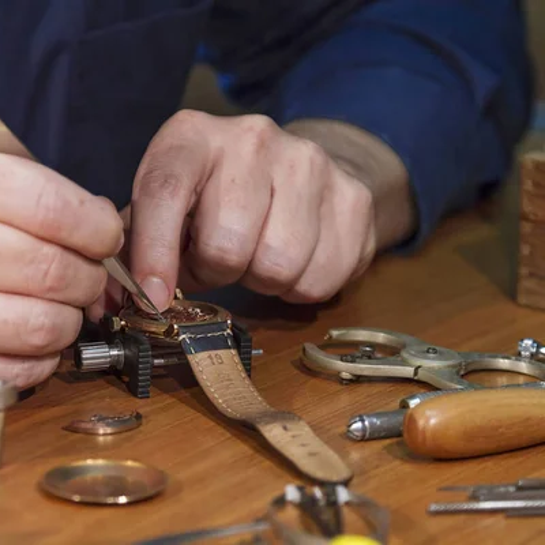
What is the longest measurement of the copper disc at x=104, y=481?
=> 39mm
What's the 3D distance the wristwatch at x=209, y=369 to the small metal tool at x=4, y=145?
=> 110mm
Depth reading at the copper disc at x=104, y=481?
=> 550mm
